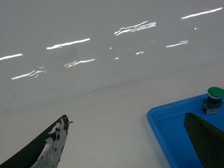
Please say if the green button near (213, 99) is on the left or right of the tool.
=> right
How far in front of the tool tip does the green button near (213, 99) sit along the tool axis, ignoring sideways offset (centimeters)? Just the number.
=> 21.6
